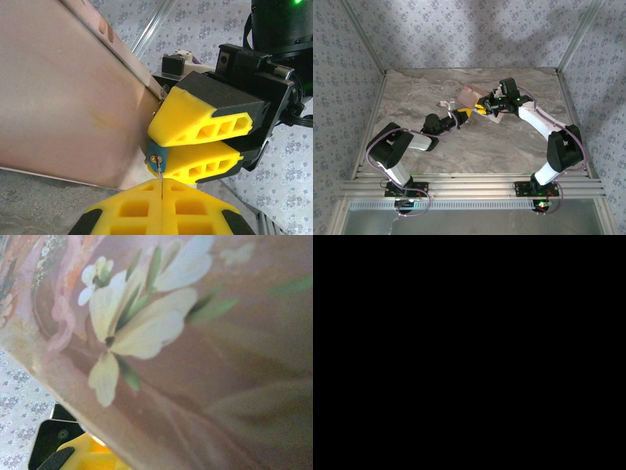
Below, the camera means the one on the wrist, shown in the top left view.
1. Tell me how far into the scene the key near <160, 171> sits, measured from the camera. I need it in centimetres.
12.0 centimetres
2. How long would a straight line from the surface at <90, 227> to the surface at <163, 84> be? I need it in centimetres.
16.2 centimetres
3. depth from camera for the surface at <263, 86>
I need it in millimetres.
134 millimetres
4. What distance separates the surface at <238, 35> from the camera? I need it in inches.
25.2 inches
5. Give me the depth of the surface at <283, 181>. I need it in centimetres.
61.3 centimetres
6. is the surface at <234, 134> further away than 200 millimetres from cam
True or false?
False
